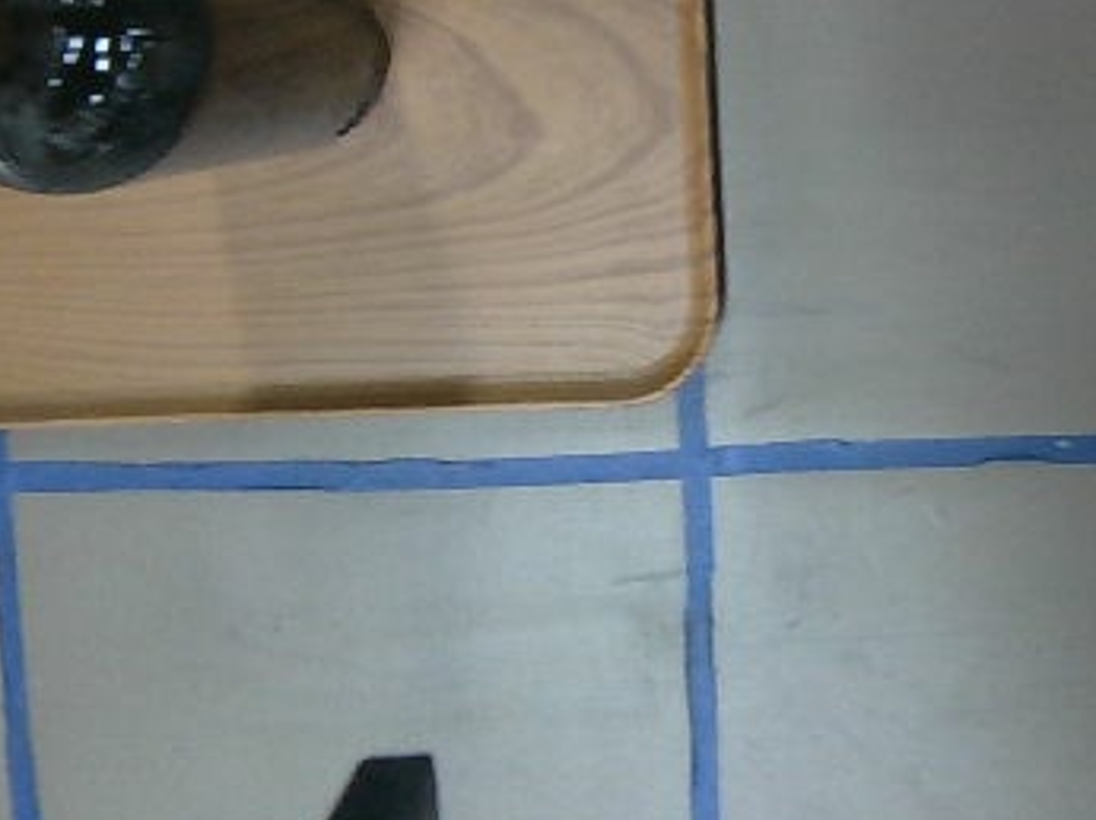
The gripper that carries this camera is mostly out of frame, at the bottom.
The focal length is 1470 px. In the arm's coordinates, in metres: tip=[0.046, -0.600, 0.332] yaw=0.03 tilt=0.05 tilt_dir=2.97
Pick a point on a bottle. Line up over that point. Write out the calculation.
Bottle: pixel (74, 36)
Where the gripper would land: (854, 334)
Offset right in the image ≈ -0.164 m
Offset up in the image ≈ 0.090 m
Image right, in the arm's axes = (cos(yaw), sin(yaw)) = (cos(0.03), sin(0.03)) = (1.000, 0.030)
Image up, in the arm's axes = (-sin(yaw), cos(yaw)) = (-0.030, 1.000)
Move = offset right · image right + offset up · image up = -0.164 · (1.000, 0.030) + 0.090 · (-0.030, 1.000) = (-0.167, 0.085) m
Goal = tip + move = (0.046, -0.600) + (-0.167, 0.085) = (-0.121, -0.515) m
Distance to move = √((-0.167)² + 0.085²) = 0.187 m
Lined up before moving (within 0.02 m)? 0.187 ≥ 0.02, so no
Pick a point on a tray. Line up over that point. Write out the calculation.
Tray: pixel (506, 243)
Where the gripper would land: (854, 334)
Offset right in the image ≈ -0.115 m
Offset up in the image ≈ 0.030 m
Image right, in the arm's axes = (cos(yaw), sin(yaw)) = (cos(0.03), sin(0.03)) = (1.000, 0.030)
Image up, in the arm's axes = (-sin(yaw), cos(yaw)) = (-0.030, 1.000)
Move = offset right · image right + offset up · image up = -0.115 · (1.000, 0.030) + 0.030 · (-0.030, 1.000) = (-0.116, 0.027) m
Goal = tip + move = (0.046, -0.600) + (-0.116, 0.027) = (-0.070, -0.573) m
Distance to move = √((-0.116)² + 0.027²) = 0.119 m
Lined up before moving (within 0.02 m)? 0.119 ≥ 0.02, so no
